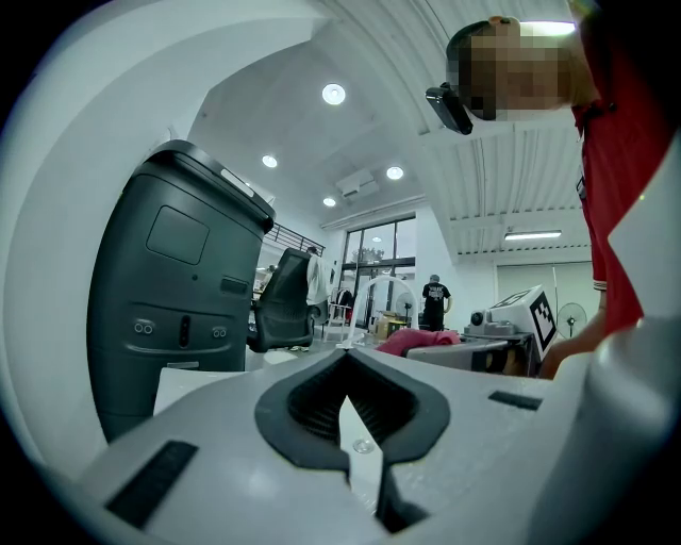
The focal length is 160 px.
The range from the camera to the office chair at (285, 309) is 95.9cm.
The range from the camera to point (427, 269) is 406.4cm.
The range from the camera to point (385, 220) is 561.2cm.
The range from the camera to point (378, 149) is 326.5cm.
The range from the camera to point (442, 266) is 383.9cm.
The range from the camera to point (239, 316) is 51.9cm.
